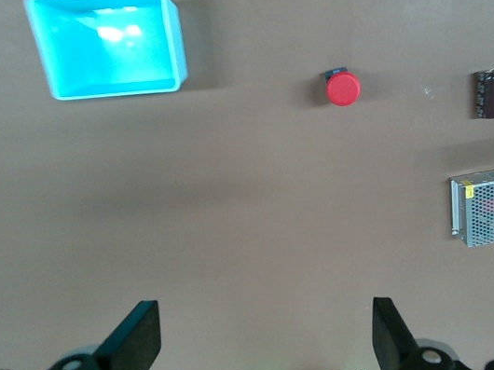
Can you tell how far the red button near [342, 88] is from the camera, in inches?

16.2 in

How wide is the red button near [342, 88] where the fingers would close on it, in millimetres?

38 mm

